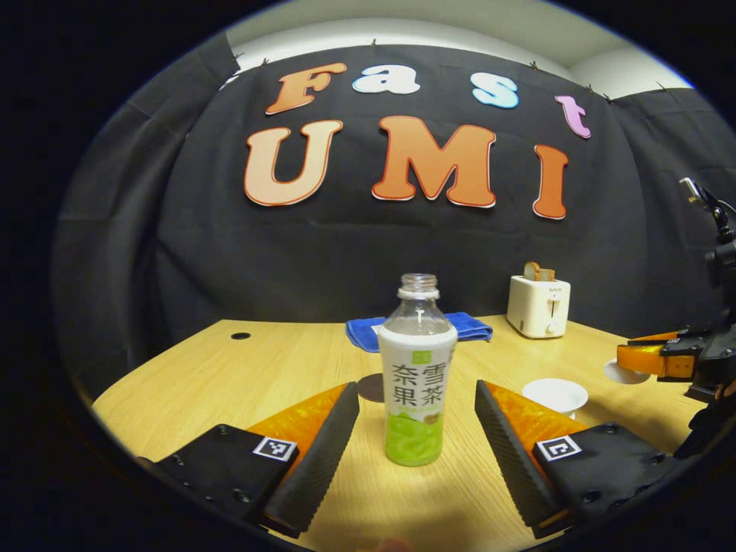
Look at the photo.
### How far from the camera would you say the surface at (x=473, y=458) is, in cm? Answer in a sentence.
From where the picture was taken, the surface at (x=473, y=458) is about 16.1 cm away.

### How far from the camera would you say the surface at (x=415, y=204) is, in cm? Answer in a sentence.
From where the picture was taken, the surface at (x=415, y=204) is about 60.3 cm away.

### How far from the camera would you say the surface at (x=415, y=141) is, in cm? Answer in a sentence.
From where the picture was taken, the surface at (x=415, y=141) is about 57.2 cm away.

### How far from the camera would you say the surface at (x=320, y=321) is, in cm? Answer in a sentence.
From where the picture was taken, the surface at (x=320, y=321) is about 67.6 cm away.

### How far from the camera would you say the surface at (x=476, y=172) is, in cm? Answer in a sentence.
From where the picture was taken, the surface at (x=476, y=172) is about 57.1 cm away.

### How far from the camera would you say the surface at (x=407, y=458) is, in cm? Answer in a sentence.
From where the picture was taken, the surface at (x=407, y=458) is about 15.7 cm away.

